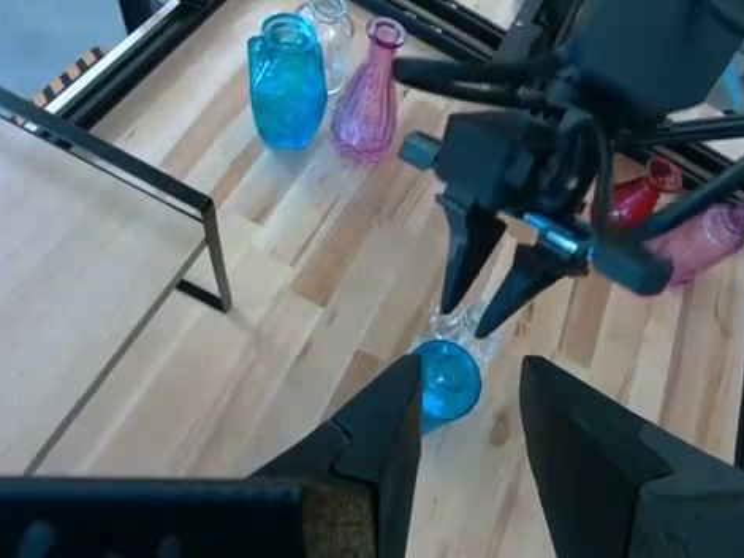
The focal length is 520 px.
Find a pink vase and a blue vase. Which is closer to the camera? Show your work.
Pink vase: pixel (363, 124), depth ≈ 51.4 cm
Blue vase: pixel (287, 61), depth ≈ 44.4 cm
Comparison: 44.4 < 51.4
Closer: blue vase
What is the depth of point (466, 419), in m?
0.474
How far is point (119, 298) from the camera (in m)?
0.292
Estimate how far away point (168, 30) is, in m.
0.539
